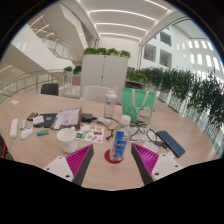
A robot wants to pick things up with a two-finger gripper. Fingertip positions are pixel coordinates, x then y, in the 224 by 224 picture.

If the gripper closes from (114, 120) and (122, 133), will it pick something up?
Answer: No

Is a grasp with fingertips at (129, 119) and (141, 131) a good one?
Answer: No

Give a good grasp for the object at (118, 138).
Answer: [[115, 121], [131, 132]]

